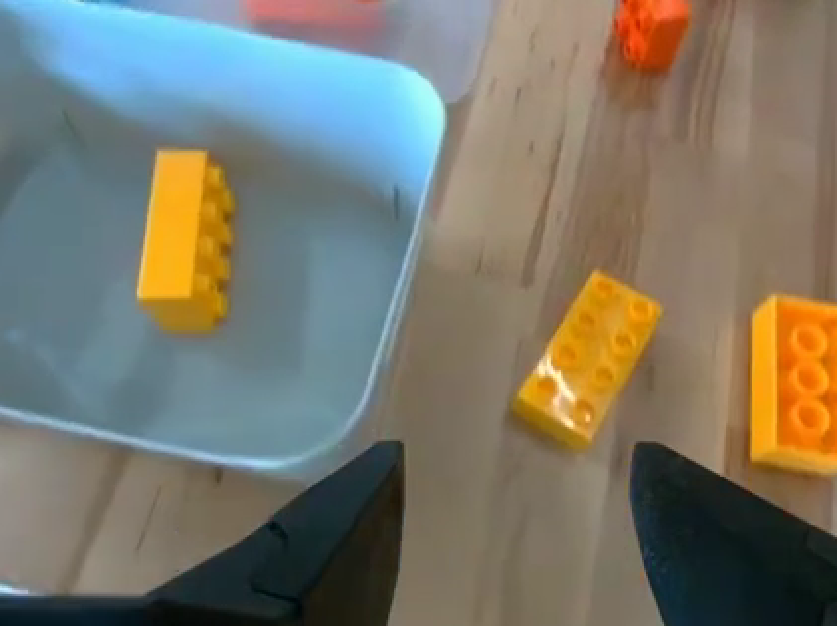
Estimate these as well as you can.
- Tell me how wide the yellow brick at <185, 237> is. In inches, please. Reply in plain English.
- A grasp on the yellow brick at <185, 237> requires a jaw opening of about 1.3 inches.
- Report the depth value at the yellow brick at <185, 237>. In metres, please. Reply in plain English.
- Relative to the camera, the yellow brick at <185, 237> sits at a depth of 0.238 metres.
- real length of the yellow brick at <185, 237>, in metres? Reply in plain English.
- The object referred to as the yellow brick at <185, 237> is roughly 0.071 metres long.
